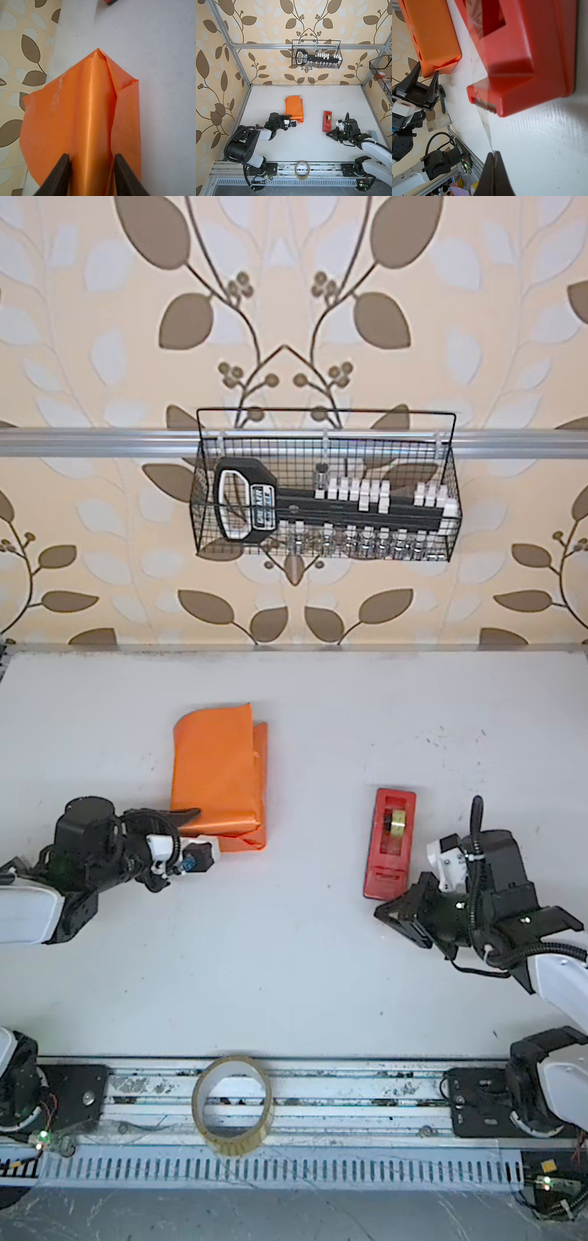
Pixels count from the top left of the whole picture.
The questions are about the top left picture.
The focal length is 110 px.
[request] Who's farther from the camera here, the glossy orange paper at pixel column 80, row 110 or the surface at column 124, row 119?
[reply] The surface at column 124, row 119, it's more distant.
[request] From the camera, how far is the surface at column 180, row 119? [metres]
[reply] Roughly 0.106 metres.
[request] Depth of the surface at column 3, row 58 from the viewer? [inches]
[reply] 15.7 inches, roughly.
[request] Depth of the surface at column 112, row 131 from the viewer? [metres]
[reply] Roughly 0.103 metres from the viewpoint.
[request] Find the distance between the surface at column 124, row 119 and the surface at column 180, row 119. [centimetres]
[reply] That's roughly 5.0 centimetres.
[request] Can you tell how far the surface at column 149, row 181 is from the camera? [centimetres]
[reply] It's roughly 11.3 centimetres from the lens.
